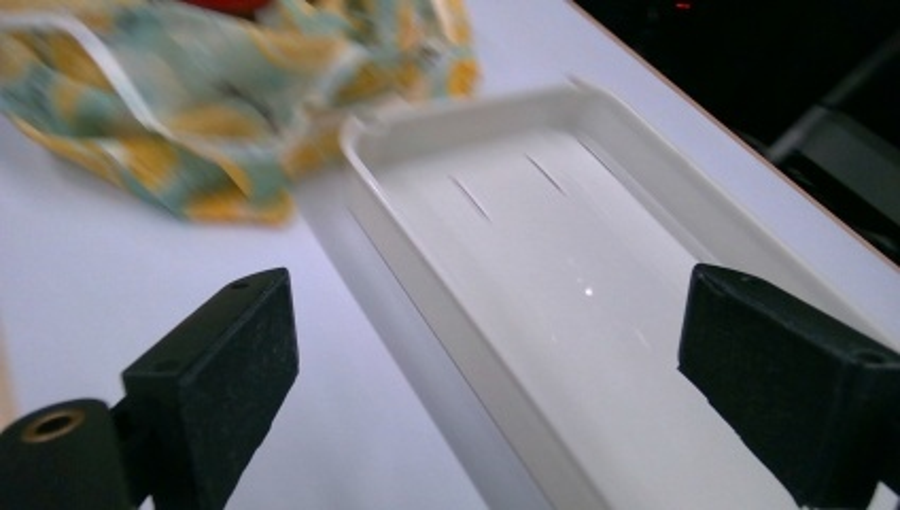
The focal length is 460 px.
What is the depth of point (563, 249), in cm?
26.4
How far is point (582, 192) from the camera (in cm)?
30.2
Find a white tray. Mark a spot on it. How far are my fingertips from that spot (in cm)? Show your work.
Where the fingertips would meet: pixel (485, 281), depth ≈ 11.2 cm
White tray: pixel (542, 219), depth ≈ 27.4 cm
Forward = object depth - fingertip depth = 27.4 - 11.2 = 16.2 cm
Right of the fingertips ≈ 4.6 cm
Down from the fingertips ≈ -2.7 cm
Distance = √(forward² + right² + down²) = √(16.2² + 4.6² + (-2.7)²) = 17.1 cm
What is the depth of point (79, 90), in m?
0.190
